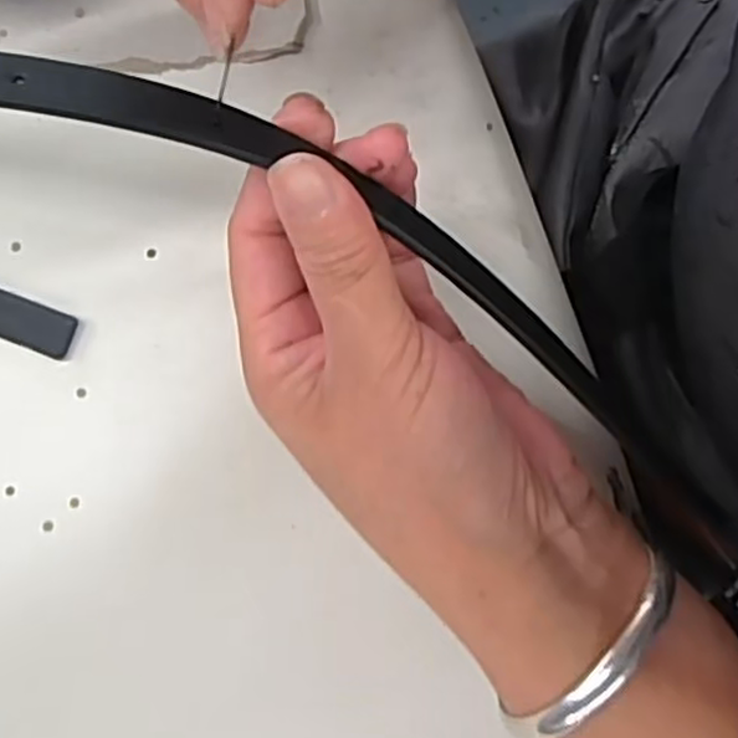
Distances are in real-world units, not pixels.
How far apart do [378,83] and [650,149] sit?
120mm

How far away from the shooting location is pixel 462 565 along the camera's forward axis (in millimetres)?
197

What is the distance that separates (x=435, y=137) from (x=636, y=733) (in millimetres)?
180

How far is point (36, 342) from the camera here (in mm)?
273

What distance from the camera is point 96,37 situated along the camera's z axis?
0.27 m

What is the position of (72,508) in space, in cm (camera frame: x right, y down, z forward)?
(-9.7, 4.3, 27.3)

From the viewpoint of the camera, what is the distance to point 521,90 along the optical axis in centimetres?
36.9

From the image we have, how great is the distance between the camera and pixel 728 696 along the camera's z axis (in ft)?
0.72

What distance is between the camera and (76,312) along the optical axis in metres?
0.28

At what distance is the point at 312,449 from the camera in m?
0.21

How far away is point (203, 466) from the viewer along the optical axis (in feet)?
0.92

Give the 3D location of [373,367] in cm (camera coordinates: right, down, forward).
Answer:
(0.0, -0.2, 19.2)

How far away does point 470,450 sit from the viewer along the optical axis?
192mm

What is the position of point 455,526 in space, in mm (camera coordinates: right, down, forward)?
(18, 32, 194)

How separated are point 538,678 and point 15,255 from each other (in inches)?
7.96
